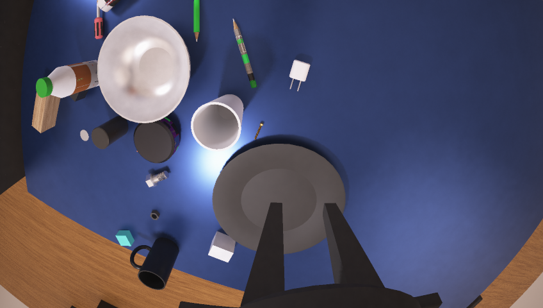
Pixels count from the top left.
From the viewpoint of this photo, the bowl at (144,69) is 40.3 centimeters away.
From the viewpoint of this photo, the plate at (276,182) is 48.8 centimeters away.
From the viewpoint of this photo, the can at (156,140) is 42.4 centimeters away.
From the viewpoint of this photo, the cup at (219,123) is 41.4 centimeters away.
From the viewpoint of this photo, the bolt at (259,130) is 44.7 centimeters away.
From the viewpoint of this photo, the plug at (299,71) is 39.3 centimeters away.
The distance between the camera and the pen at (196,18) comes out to 36.6 centimeters.
